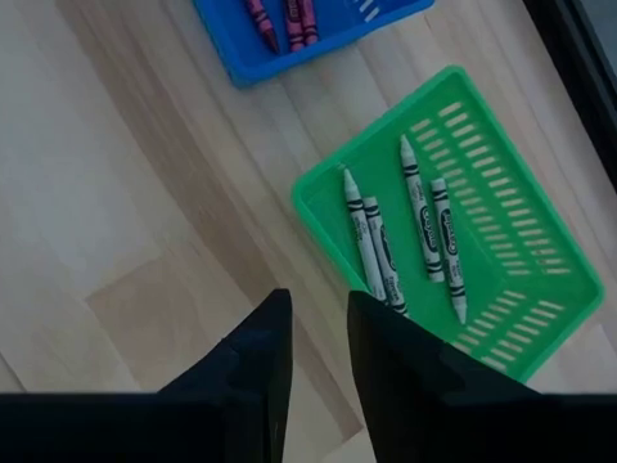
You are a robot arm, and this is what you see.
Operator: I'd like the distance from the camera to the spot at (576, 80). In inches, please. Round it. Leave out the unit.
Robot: 12
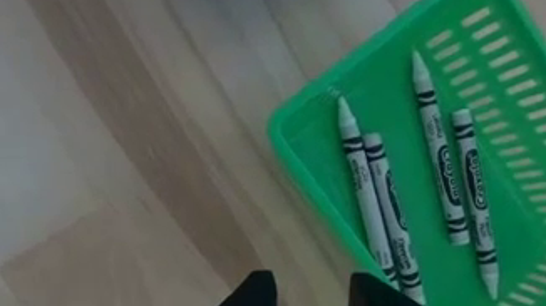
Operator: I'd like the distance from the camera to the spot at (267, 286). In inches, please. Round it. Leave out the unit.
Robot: 4
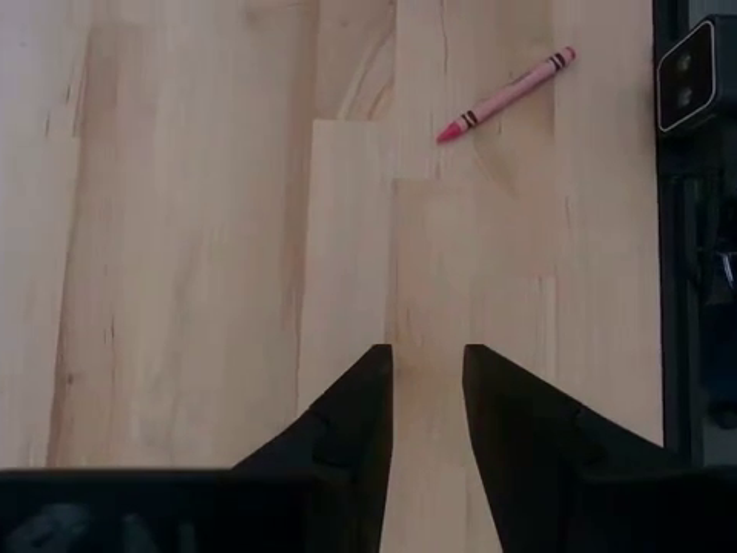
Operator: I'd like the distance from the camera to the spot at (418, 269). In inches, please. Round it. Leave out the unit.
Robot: 11
